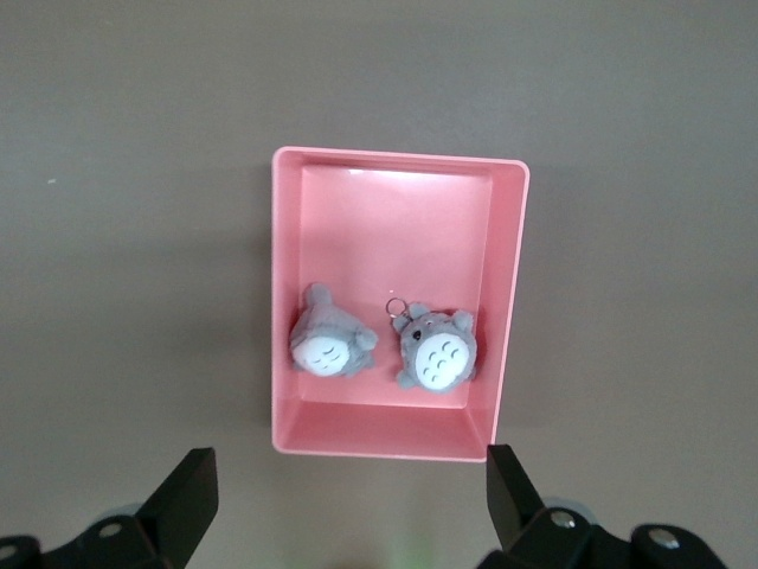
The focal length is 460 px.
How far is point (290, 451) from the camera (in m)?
0.497
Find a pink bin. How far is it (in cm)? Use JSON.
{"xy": [377, 225], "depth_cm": 53.8}
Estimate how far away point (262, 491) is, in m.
0.623
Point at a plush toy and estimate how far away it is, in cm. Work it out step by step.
Position in the image: (329, 343)
Edge pixels: (297, 322), (372, 349)
Apparent size = sqrt((372 - 297)^2 + (349 - 322)^2) = 80 px
Physical size: about 8.9 cm
Depth = focal length * physical size / apparent size = 460 * 8.9 / 80 = 51.2 cm
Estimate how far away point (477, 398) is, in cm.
55.2
